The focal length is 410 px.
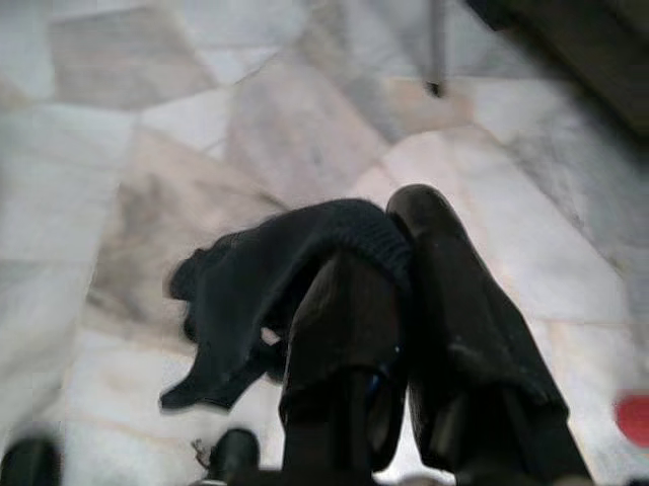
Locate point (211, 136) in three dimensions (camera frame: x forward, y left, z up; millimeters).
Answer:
(778, 220, 195)

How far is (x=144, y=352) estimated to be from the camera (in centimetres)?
62.4

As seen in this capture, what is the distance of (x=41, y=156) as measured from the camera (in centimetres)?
76.1

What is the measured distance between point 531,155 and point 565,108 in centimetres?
15.4

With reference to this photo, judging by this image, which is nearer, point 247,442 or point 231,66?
point 247,442

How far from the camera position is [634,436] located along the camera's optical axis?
2.110 feet

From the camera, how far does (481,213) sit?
0.787m

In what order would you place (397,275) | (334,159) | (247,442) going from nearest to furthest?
(397,275) → (247,442) → (334,159)

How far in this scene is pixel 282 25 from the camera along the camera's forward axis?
88.3 cm

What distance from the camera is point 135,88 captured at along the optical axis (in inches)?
31.91

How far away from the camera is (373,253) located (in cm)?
6.6

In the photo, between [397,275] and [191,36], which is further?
[191,36]

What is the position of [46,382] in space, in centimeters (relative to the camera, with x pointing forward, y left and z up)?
(59.6, 41.3, -21.2)

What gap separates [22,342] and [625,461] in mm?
963

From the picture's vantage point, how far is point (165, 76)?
822 mm

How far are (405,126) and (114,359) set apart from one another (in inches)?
26.32

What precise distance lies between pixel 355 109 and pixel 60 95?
1.933 ft

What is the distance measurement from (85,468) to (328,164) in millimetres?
611

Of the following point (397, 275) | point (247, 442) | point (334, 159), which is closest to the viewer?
point (397, 275)

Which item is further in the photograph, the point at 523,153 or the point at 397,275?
the point at 523,153

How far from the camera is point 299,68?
0.850 meters

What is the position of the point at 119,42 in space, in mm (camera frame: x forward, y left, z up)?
(841, 431, 408)

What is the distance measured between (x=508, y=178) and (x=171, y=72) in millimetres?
713
